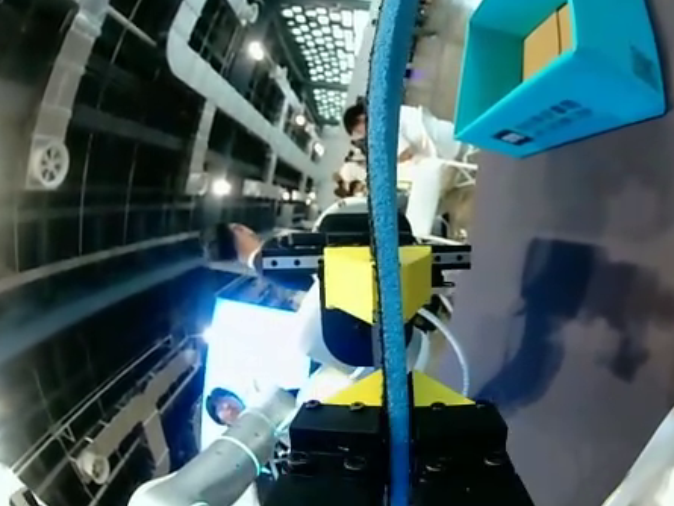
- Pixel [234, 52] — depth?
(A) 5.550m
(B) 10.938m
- A
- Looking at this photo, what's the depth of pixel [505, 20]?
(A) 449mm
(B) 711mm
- A
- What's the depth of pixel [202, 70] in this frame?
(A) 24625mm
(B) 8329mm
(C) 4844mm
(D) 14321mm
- C
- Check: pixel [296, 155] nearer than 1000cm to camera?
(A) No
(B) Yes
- B
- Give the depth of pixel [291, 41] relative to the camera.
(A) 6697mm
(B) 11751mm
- A
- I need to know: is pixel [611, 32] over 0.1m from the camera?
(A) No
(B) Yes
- B
